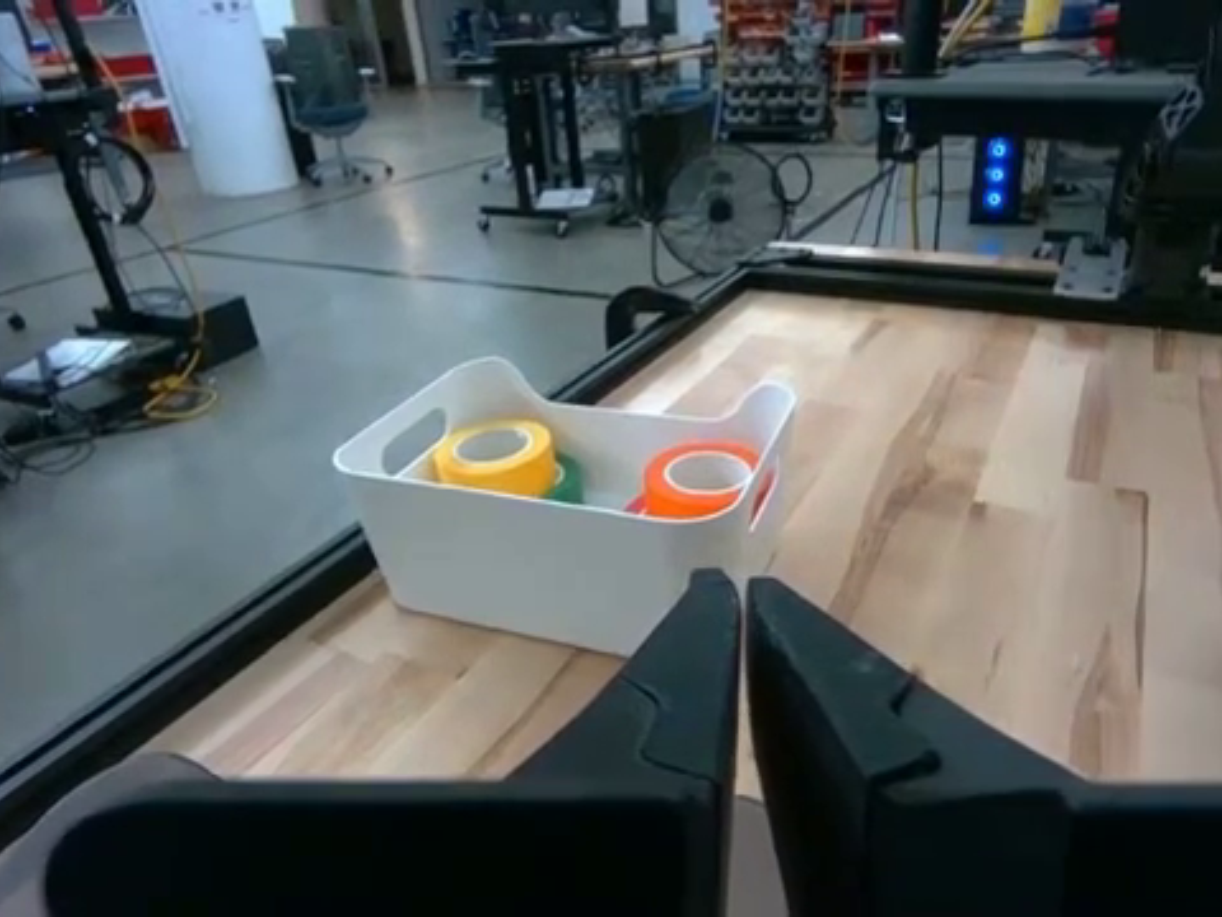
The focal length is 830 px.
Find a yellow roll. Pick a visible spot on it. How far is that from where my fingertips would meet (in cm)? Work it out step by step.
Where the fingertips would meet: at (740, 609), depth ~ 11.0 cm
Yellow roll: at (495, 457), depth ~ 44.6 cm
Ahead = object depth - fingertip depth = 44.6 - 11.0 = 33.6 cm
Right of the fingertips ~ -10.1 cm
Down from the fingertips ~ -2.3 cm
Total distance = sqrt(ahead**2 + right**2 + down**2) = sqrt(33.6**2 + (-10.1)**2 + (-2.3)**2) = 35.2 cm
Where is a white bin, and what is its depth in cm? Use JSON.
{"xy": [540, 569], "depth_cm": 35.2}
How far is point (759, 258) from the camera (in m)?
0.853
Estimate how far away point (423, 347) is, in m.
3.065
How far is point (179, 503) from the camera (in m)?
2.206
